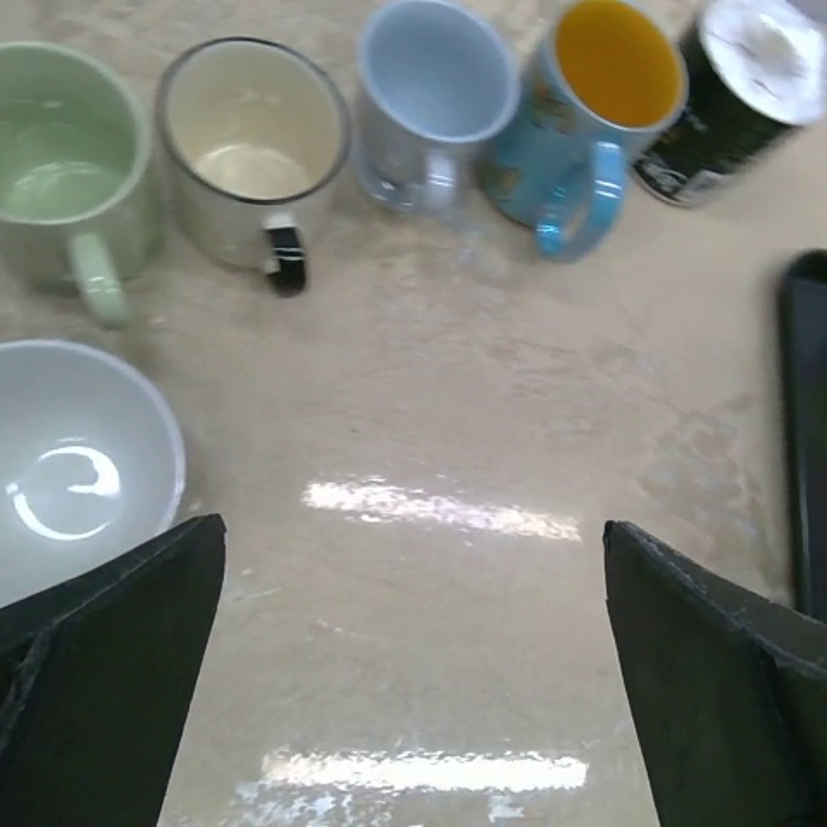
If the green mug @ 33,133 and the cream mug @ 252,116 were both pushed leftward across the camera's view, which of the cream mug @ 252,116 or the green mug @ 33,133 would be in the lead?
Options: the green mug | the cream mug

the green mug

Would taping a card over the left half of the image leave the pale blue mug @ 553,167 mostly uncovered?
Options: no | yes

yes

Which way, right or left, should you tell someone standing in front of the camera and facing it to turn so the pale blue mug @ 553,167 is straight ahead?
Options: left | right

left

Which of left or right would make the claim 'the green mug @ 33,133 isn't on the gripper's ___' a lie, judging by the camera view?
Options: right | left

left

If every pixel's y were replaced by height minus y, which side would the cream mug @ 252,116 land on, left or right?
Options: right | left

left

